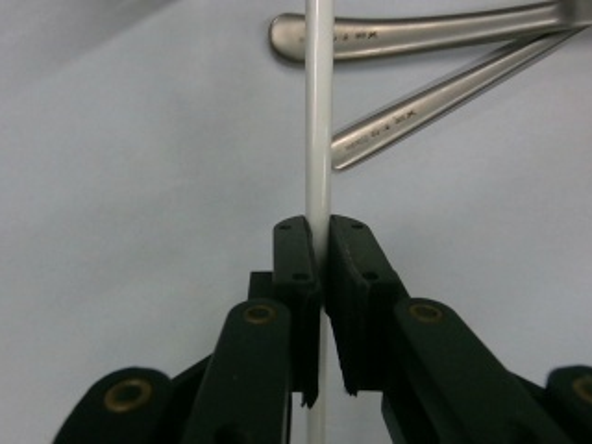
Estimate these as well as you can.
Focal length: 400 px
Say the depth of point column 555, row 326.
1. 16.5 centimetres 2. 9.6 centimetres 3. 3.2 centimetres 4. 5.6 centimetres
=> 1.
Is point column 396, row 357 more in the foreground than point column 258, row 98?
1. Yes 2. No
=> 1.
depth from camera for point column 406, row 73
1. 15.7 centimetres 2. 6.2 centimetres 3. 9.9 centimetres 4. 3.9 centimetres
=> 1.
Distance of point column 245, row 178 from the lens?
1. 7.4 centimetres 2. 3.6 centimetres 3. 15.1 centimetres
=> 3.
